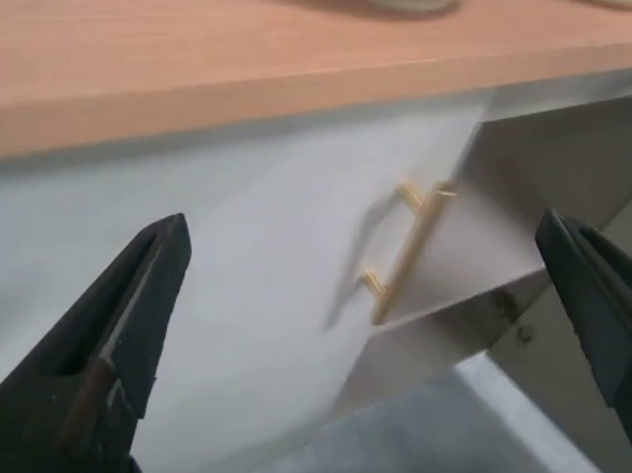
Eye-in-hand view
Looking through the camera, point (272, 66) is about 17.4 centimetres away.
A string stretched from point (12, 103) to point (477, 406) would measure 105.1 centimetres.
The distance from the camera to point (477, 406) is 100.0 centimetres.
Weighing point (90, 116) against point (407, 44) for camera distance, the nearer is point (90, 116).
